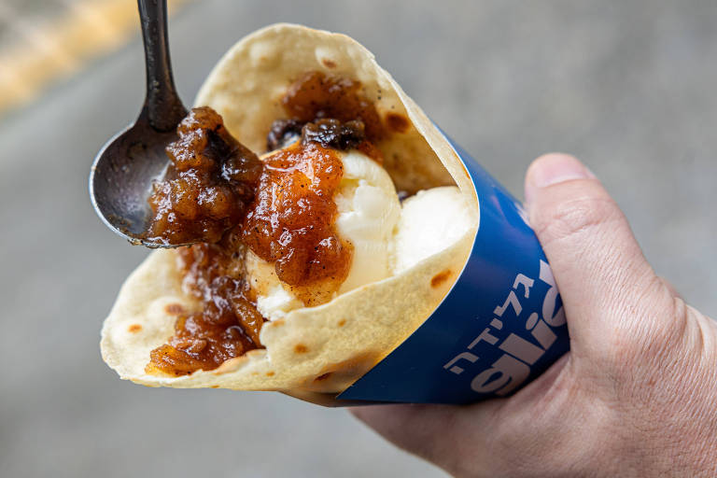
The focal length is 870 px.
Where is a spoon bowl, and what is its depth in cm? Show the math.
Pixel: (129, 179)
Edges: (119, 234), (141, 115)
Size in pixels = sqrt((141 - 119)^2 + (234 - 115)^2) = 121 px
Actual size ≈ 3.9 cm
Distance from the camera = focal length * actual size / size in pixels = 870 * 3.9 / 121 = 28.0 cm
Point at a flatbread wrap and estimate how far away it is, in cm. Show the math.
Pixel: (361, 220)
Edges: (218, 386), (395, 83)
Size in pixels = sqrt((395 - 218)^2 + (386 - 83)^2) = 351 px
Actual size ≈ 10.9 cm
Distance from the camera = focal length * actual size / size in pixels = 870 * 10.9 / 351 = 27.0 cm
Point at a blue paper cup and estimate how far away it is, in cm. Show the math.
Pixel: (480, 317)
Edges: (428, 401), (532, 230)
Size in pixels = sqrt((532 - 428)^2 + (401 - 230)^2) = 200 px
Actual size ≈ 6.0 cm
Distance from the camera = focal length * actual size / size in pixels = 870 * 6.0 / 200 = 26.1 cm
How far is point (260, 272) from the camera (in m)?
0.261
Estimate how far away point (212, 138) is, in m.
0.263
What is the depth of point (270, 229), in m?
0.254
